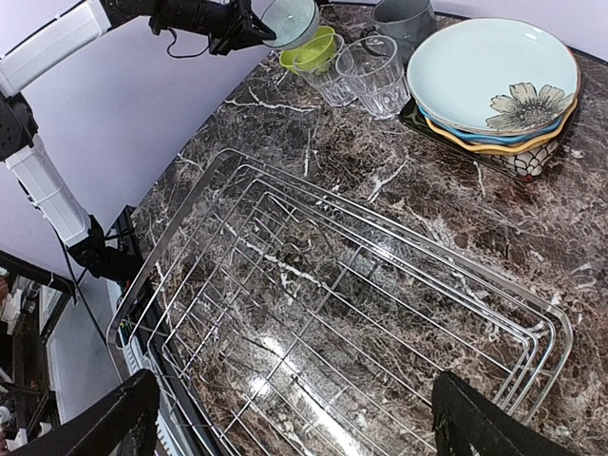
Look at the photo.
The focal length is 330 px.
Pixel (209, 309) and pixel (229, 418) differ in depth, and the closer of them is pixel (229, 418).
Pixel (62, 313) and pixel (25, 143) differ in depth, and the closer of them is pixel (25, 143).
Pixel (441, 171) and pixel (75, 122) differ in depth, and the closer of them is pixel (441, 171).
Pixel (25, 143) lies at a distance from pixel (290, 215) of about four hundred four millimetres.
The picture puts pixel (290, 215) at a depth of four hundred thirty-seven millimetres.
